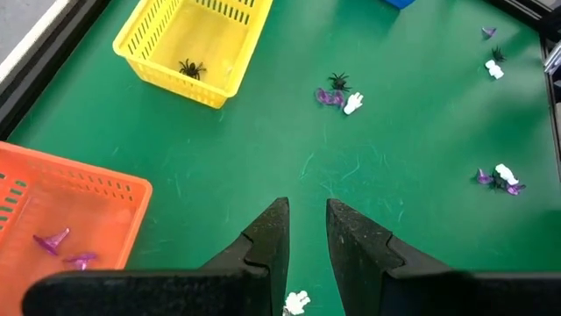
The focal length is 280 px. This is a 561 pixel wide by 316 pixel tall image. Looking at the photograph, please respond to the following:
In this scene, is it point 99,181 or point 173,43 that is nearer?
point 99,181

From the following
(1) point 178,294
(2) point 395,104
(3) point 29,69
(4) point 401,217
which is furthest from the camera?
(2) point 395,104

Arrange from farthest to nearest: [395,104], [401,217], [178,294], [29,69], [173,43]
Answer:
[395,104]
[401,217]
[173,43]
[29,69]
[178,294]

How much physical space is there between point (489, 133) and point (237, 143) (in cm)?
41.2

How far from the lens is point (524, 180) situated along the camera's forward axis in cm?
44.9

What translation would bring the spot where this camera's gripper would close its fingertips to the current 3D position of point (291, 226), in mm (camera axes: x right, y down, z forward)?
(-1, 52, 196)

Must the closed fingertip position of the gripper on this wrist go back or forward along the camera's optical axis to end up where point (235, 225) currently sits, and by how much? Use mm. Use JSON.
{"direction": "forward", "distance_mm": 178}

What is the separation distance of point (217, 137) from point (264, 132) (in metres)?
0.054

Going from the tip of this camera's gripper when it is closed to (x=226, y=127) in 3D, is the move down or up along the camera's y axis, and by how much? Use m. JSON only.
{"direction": "up", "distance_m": 0.056}

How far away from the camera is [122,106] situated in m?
0.288

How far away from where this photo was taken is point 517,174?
0.448 meters

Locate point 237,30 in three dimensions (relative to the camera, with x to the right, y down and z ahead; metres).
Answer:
(-0.056, -0.164, 0.356)

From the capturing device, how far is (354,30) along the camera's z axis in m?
0.429

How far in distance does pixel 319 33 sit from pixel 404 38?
0.159 m

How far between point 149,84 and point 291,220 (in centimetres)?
21.2

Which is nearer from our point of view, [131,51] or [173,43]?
[131,51]

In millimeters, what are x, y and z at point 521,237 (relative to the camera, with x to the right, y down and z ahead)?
(347, 111, 408)

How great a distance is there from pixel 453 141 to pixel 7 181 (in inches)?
20.22

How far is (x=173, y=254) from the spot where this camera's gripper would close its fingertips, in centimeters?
20.1

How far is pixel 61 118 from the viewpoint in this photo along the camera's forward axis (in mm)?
268

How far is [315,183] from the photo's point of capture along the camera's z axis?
330 millimetres

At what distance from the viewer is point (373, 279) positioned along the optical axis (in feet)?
0.204

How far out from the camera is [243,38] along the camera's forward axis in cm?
35.5

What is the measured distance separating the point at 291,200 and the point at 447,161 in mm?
250

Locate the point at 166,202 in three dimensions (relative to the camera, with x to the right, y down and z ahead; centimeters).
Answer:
(-11.2, 4.0, 27.4)

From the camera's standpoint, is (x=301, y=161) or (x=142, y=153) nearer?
(x=142, y=153)

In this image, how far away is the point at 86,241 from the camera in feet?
0.789
